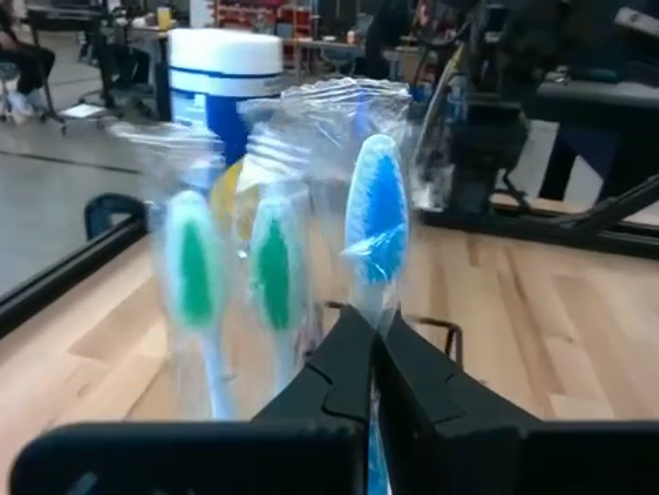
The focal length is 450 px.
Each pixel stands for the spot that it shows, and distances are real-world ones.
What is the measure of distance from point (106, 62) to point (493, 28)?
3924 millimetres

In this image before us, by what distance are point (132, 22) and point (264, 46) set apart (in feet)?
12.958

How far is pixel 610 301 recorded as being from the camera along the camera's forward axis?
0.449 m

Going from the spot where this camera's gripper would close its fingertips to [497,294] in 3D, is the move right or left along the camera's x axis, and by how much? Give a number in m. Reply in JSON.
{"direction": "right", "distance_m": 0.159}

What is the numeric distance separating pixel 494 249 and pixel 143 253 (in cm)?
40.2

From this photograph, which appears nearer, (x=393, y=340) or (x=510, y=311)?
(x=393, y=340)

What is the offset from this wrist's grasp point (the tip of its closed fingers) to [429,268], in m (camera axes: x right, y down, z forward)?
(0.098, 0.003, 0.373)

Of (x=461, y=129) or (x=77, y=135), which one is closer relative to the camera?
(x=461, y=129)

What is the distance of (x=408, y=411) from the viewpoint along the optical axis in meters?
0.070

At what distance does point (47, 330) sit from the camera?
1.125 feet

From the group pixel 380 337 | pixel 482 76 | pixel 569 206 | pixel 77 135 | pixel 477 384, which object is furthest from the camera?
pixel 77 135

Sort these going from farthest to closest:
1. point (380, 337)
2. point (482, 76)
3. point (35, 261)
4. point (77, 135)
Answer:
point (77, 135) > point (35, 261) > point (482, 76) > point (380, 337)

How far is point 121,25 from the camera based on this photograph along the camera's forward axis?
3.567m

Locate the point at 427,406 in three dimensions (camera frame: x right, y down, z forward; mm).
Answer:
(14, 23, 63)

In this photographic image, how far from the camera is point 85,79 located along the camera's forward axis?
388.9cm

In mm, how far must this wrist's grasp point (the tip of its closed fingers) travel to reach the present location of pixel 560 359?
317

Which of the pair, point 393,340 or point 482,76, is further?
point 482,76

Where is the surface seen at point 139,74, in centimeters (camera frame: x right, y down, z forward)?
(-163.4, -148.0, 379.7)

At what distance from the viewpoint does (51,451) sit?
3.6cm

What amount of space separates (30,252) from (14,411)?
6.952 feet

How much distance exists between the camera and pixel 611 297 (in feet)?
1.491

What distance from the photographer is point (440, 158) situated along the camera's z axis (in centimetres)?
57.3

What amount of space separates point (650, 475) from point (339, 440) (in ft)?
0.085

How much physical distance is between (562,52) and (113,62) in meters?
4.112

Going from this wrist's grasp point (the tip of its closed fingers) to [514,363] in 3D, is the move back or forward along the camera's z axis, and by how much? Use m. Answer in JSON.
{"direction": "forward", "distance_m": 0.244}

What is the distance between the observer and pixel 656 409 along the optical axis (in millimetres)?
318

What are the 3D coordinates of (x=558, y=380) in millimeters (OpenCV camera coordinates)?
(175, 102, 339)
